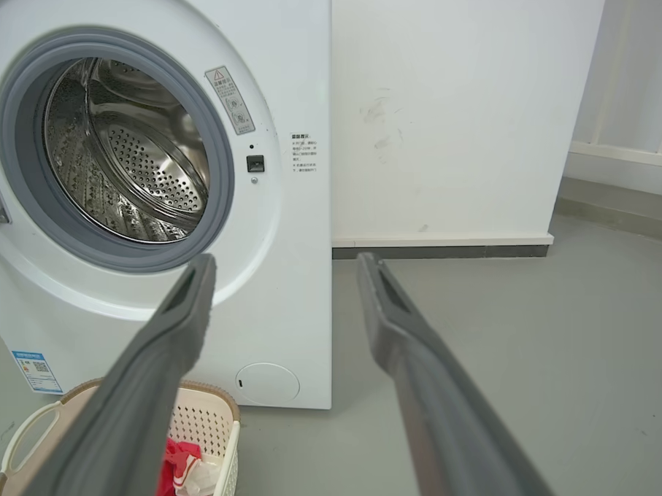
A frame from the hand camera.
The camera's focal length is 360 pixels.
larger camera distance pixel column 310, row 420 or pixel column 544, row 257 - Pixel column 544, row 257
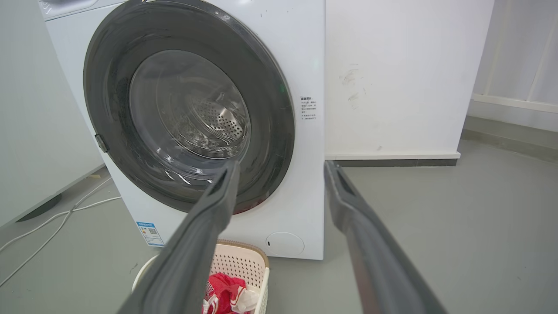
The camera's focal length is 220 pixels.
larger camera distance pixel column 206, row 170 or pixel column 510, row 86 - Pixel column 510, row 86
